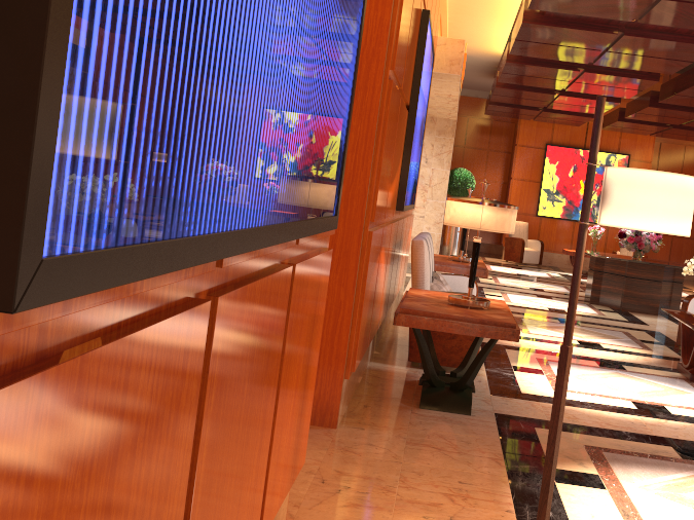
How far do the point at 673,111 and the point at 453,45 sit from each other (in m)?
6.42

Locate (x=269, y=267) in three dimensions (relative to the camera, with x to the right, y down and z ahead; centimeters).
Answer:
(-18, 2, 216)

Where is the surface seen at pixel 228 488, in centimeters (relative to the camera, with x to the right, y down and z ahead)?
(-24, 47, 194)

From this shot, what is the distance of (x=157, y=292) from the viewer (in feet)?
4.37

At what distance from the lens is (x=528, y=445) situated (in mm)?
4906

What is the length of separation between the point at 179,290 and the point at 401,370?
5204 mm

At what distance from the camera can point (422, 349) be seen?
5510 mm

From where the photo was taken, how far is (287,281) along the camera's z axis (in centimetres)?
230

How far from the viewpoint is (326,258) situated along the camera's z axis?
9.87 feet

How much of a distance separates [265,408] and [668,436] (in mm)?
3966

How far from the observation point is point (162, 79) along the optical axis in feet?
3.25

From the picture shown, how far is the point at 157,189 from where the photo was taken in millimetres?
1030

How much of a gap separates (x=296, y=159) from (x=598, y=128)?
4.58ft

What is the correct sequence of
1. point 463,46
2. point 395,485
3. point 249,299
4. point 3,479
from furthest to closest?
point 463,46
point 395,485
point 249,299
point 3,479

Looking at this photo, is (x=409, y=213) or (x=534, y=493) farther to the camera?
(x=409, y=213)

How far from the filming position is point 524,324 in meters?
10.0

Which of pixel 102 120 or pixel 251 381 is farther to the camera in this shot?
pixel 251 381

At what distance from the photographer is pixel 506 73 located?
45.0 ft

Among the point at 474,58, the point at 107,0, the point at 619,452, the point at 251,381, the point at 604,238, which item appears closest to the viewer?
the point at 107,0

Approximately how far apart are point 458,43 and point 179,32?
32.8 ft

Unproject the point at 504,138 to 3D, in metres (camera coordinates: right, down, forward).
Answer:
(4.10, -3.18, 23.45)

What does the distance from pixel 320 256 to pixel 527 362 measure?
5.03 metres

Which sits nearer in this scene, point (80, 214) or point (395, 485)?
point (80, 214)
